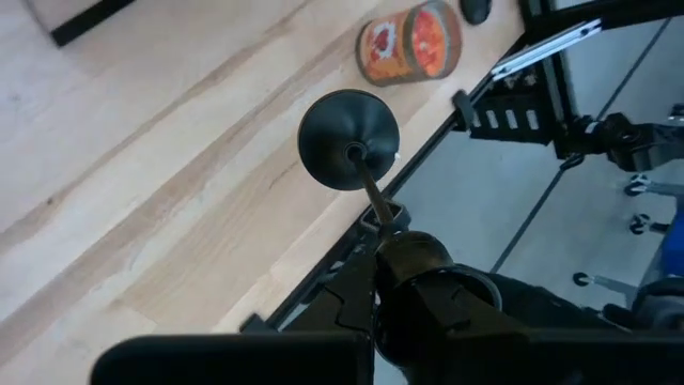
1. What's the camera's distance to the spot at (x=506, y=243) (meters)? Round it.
2.24
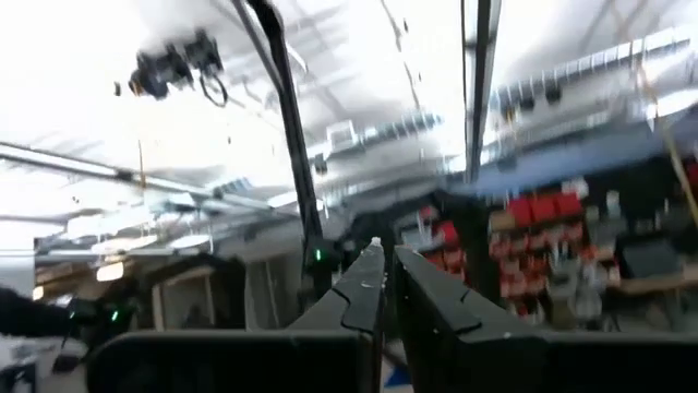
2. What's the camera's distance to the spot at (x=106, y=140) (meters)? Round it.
3.25
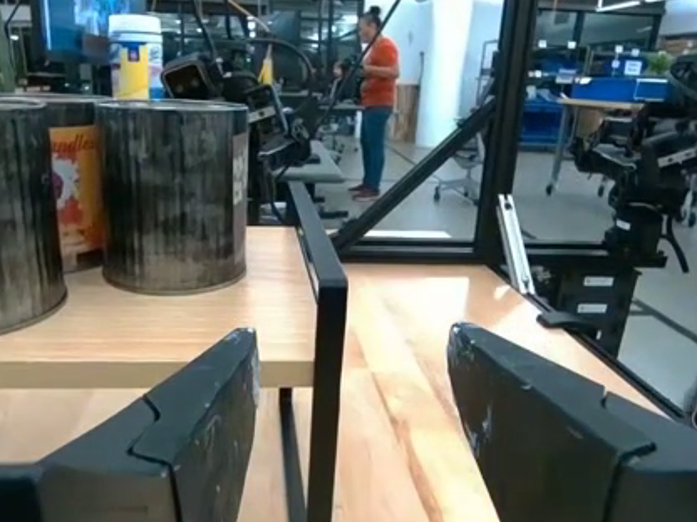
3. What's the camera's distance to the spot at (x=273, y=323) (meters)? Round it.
0.23
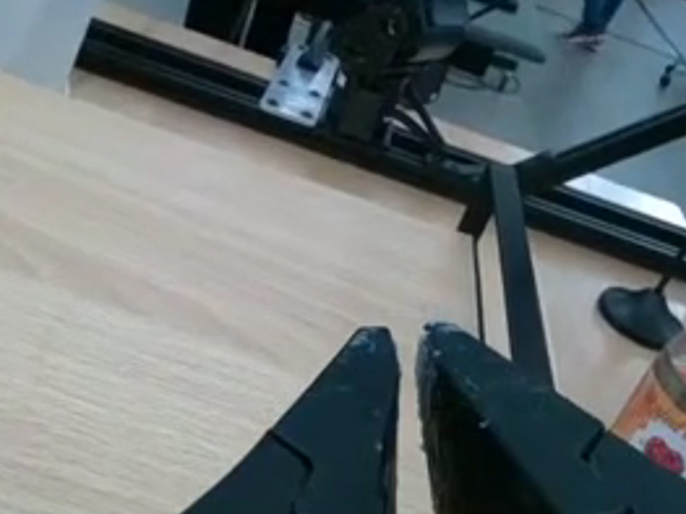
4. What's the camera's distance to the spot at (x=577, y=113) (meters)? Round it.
3.59
